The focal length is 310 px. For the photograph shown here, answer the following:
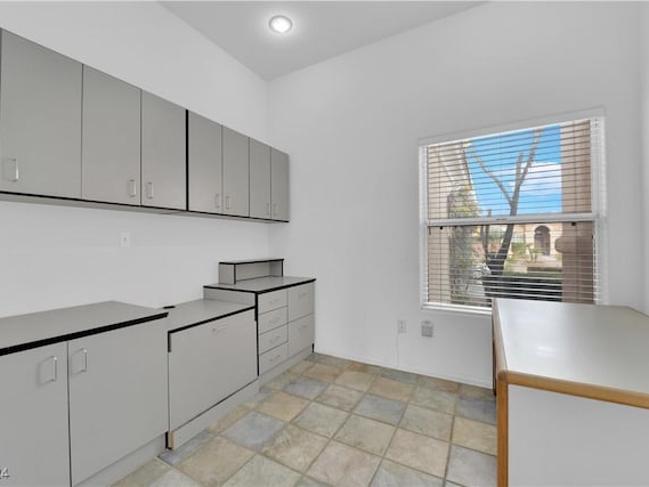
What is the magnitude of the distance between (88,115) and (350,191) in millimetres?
2188

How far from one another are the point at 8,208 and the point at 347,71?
298 cm

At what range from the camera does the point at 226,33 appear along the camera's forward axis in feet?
9.32

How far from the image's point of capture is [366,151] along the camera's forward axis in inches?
121

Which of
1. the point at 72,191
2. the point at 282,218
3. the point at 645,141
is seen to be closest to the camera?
the point at 72,191

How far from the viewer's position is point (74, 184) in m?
1.60

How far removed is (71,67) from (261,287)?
75.3 inches

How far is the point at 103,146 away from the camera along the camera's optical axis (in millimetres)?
1722

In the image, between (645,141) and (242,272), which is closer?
(645,141)

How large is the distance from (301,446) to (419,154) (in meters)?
2.47

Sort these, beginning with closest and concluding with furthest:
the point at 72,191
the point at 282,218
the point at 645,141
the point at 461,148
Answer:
the point at 72,191, the point at 645,141, the point at 461,148, the point at 282,218

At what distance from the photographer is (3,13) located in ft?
5.27

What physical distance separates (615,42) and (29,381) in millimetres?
3873

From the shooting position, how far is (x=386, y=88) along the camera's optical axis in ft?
9.85

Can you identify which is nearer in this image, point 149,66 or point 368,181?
point 149,66

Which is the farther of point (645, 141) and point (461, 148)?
point (461, 148)

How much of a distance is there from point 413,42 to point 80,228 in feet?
10.2

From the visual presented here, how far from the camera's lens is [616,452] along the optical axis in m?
1.06

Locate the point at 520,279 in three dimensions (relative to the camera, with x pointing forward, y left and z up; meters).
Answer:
(2.51, -1.54, -0.29)

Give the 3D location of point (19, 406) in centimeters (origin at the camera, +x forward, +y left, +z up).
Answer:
(120, 125, -67)

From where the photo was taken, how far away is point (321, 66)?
3.33 m

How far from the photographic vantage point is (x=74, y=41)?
6.23ft

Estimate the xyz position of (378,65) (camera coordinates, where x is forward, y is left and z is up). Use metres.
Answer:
(3.04, -0.51, 1.74)
